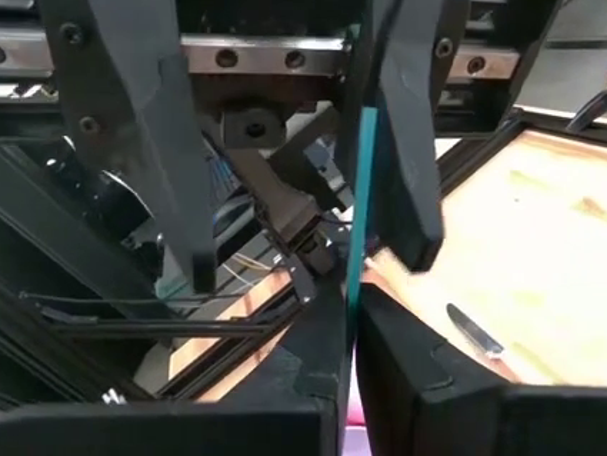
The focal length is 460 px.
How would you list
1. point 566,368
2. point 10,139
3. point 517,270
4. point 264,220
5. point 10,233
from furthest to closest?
point 10,233 > point 264,220 > point 517,270 > point 566,368 > point 10,139

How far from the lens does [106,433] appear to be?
3.5cm

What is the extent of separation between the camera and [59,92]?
11.7cm

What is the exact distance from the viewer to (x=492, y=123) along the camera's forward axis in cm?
17.0

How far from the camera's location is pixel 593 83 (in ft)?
7.161

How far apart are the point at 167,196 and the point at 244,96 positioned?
83 millimetres

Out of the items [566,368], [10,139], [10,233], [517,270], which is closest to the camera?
[10,139]

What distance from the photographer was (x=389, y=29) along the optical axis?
117mm

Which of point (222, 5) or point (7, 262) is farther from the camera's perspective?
point (7, 262)

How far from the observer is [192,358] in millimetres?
829

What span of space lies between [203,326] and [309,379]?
671mm

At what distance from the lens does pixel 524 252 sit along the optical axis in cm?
52.1

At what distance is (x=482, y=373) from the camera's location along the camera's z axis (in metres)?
0.063

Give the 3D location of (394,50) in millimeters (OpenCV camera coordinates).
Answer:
(23, -44, 115)

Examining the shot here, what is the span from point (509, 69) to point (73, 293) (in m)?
2.993

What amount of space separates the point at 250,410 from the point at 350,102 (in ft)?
0.339

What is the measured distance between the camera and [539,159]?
2.058 feet

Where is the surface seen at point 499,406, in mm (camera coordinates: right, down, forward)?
(17, 15, 39)

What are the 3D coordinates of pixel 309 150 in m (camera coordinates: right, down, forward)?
(0.013, -0.175, 1.048)

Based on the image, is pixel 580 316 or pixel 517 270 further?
pixel 517 270

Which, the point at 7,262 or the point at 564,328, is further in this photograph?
the point at 7,262

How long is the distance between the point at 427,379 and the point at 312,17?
11.6 centimetres

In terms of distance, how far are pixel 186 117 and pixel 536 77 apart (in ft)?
9.622
